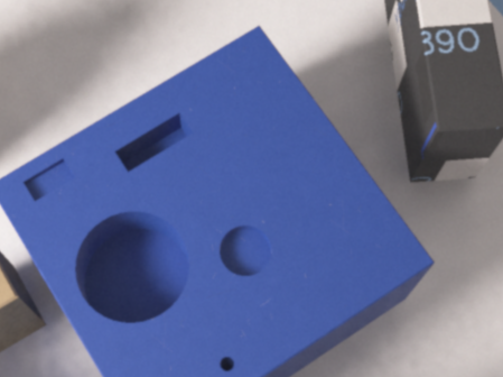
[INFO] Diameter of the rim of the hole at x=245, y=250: 17 mm
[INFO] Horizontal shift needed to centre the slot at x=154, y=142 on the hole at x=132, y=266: 42 mm
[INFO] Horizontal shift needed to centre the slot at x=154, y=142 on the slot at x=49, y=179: 37 mm
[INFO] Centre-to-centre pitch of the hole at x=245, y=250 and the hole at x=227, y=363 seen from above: 36 mm
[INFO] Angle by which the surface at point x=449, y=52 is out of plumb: 90°
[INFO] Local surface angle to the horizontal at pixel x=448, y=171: 90°
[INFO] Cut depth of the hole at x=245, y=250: 5 mm
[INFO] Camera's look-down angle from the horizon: 72°
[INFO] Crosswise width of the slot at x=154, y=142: 9 mm
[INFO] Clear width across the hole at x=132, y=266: 36 mm
